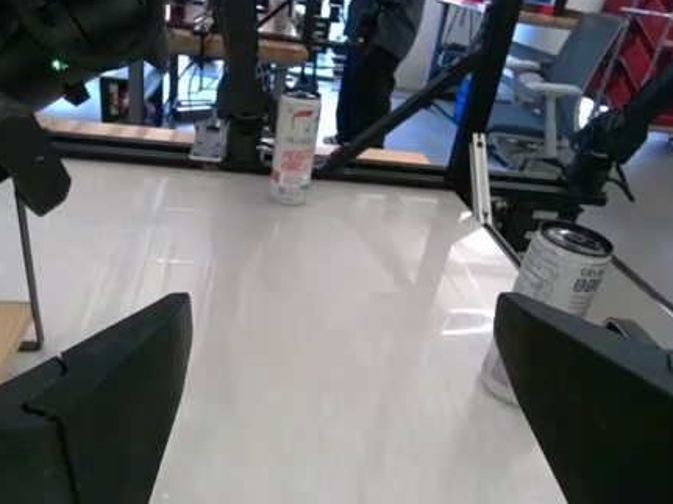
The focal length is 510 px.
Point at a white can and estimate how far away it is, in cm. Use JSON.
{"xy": [299, 108], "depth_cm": 68.5}
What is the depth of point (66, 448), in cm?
6.0
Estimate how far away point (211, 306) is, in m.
0.519
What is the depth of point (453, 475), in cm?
38.0
